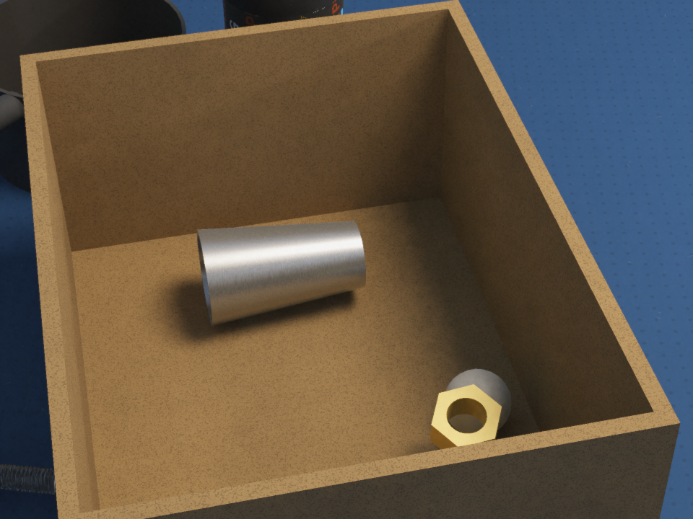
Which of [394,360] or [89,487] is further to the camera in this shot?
[394,360]

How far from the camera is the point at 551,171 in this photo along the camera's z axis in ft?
3.648

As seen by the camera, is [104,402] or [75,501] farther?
[104,402]

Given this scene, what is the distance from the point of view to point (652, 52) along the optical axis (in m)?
1.234

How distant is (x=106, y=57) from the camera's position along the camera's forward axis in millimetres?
941

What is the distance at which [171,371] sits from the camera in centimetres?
95.1

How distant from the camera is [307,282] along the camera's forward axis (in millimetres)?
957

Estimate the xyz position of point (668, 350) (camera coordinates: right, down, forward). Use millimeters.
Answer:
(219, 62, 964)

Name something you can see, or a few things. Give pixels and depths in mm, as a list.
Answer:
- cup (277, 266): 949 mm

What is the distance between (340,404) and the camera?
927 mm

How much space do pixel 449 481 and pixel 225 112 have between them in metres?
0.397

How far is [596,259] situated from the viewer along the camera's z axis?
103.4 cm

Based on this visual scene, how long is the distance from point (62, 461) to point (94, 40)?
1.925 feet

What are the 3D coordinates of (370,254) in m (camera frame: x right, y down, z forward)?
(0.018, -0.004, 1.037)

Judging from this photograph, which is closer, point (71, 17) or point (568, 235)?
point (568, 235)

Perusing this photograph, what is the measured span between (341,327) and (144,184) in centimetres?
17.7

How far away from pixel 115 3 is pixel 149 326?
12.47 inches

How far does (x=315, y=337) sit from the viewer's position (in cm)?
97.3
